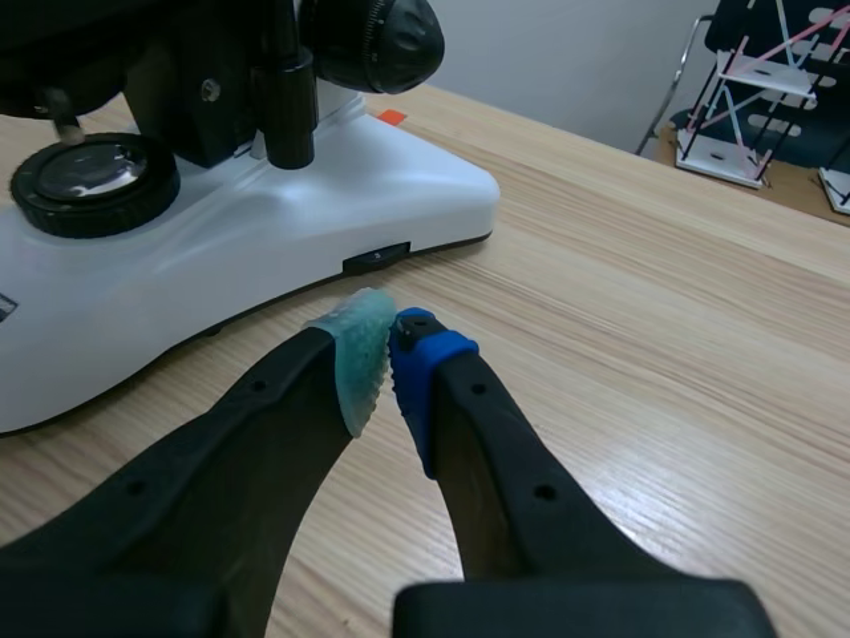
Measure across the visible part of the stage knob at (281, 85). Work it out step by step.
Real size ≈ 2.5 cm
Opposite edges: (253, 85), (315, 85)
Apparent size = 315 - 253 = 62 px
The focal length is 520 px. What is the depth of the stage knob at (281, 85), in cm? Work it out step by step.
Depth = focal length * real size / apparent size = 520 * 2.5 / 62 = 21.0 cm
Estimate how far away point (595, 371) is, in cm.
28.5
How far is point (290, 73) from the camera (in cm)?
20.0
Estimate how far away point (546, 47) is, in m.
1.182
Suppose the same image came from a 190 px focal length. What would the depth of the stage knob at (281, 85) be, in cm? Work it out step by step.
Depth = focal length * real size / apparent size = 190 * 2.5 / 62 = 7.7 cm
